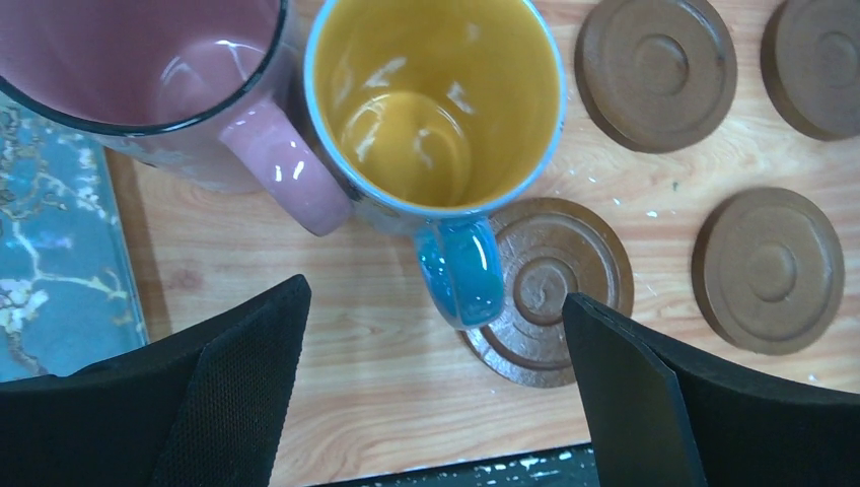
Which thirds line would the grooved brown coaster at (769, 268) have to cross the centre of the frame to reach: right or left?
A) left
B) right
A) left
If this photo were rotated 90 degrees clockwise, would the blue cup at (437, 96) be above or below the pink cup at (162, 75)?
A) above
B) below
B) below
If image x increased to the left instead, would the x of the pink cup at (162, 75) minus the x of the blue cup at (437, 96) be positive or negative?
A) negative
B) positive
B) positive
Which side, right or left, should the arm veer to deliberately nudge the grooved brown coaster at (769, 268)?
A) left
B) right
B) right
